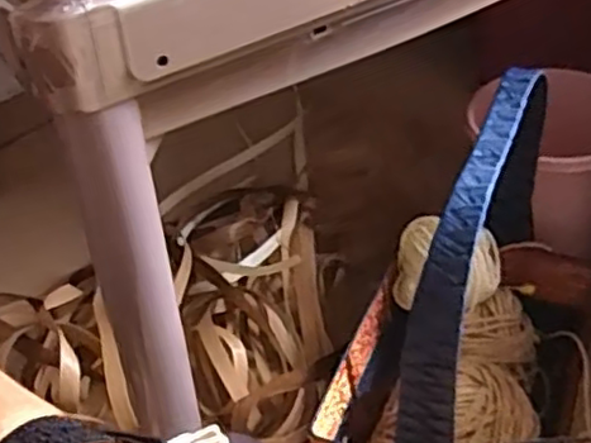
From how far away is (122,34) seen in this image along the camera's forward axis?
0.560 meters

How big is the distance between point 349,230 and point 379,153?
20.1 centimetres

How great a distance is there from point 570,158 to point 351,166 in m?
0.452

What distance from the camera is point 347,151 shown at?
152.4 cm

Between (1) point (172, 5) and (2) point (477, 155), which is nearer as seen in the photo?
(1) point (172, 5)

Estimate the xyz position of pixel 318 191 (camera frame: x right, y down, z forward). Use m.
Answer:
(0.041, -0.055, 1.467)

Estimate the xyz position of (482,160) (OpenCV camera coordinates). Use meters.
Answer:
(0.185, -0.061, 0.808)

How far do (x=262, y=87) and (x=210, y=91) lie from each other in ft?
0.202

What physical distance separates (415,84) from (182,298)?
775mm

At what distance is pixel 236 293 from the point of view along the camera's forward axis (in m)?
1.193

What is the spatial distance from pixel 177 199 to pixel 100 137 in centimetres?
92.2

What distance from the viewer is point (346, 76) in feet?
5.729

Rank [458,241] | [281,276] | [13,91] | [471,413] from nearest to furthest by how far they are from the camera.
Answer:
[458,241]
[471,413]
[281,276]
[13,91]

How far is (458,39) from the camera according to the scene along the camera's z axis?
1680mm

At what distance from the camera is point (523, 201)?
1.181 metres

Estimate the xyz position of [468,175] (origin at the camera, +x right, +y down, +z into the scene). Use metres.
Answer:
(0.165, -0.044, 0.779)

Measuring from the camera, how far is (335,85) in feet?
5.714

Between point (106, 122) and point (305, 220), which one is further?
point (305, 220)

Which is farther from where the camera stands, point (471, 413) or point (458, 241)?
point (471, 413)

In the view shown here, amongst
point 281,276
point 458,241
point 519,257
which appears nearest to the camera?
point 458,241

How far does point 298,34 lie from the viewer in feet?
2.163

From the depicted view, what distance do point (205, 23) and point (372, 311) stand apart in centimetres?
63.1

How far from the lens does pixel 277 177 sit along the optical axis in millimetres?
1565
